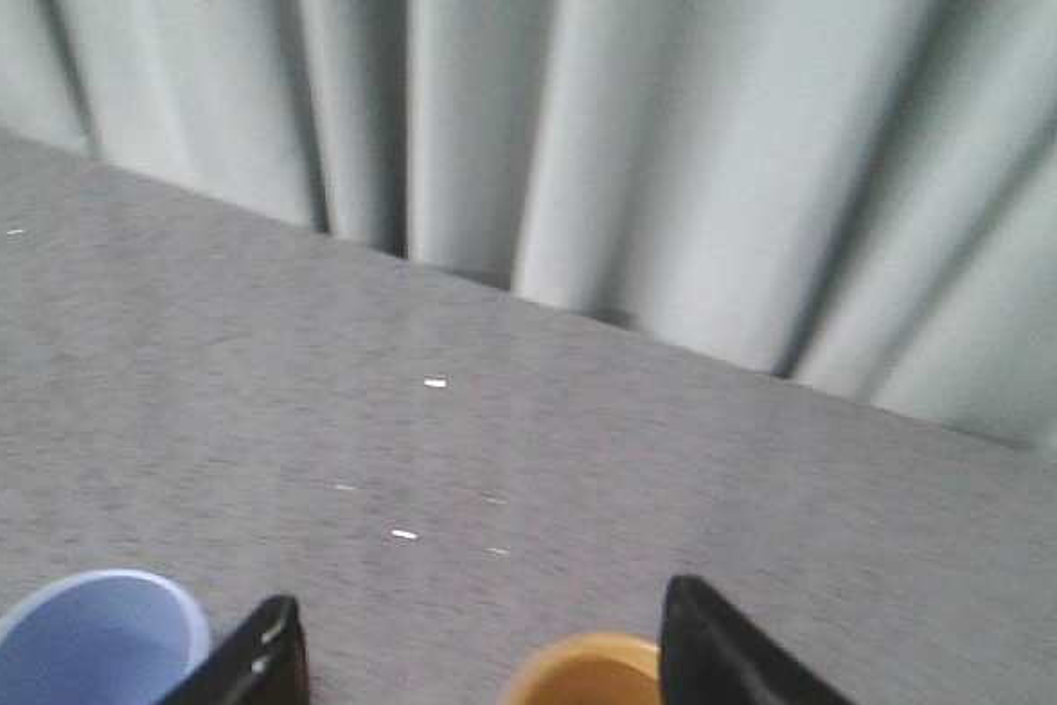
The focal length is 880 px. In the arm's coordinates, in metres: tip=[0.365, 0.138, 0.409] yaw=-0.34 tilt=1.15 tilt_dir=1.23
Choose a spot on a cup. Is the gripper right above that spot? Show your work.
Cup: pixel (85, 669)
Going straight down, the gripper lands: below the image
Offset right in the image ≈ -0.165 m
Offset up in the image ≈ 0.123 m
Image right, in the arm's axes = (cos(yaw), sin(yaw)) = (cos(-0.34), sin(-0.34)) = (0.943, -0.333)
Image up, in the arm's axes = (-sin(yaw), cos(yaw)) = (0.333, 0.943)
Move = offset right × image right + offset up × image up = -0.165 × (0.943, -0.333) + 0.123 × (0.333, 0.943) = (-0.115, 0.171) m
Target = tip + move = (0.365, 0.138) + (-0.115, 0.171) = (0.250, 0.309) m
Length of the move = √((-0.115)² + 0.171²) = 0.206 m
Lined up (within 0.02 m)? 0.206 ≥ 0.02, so no
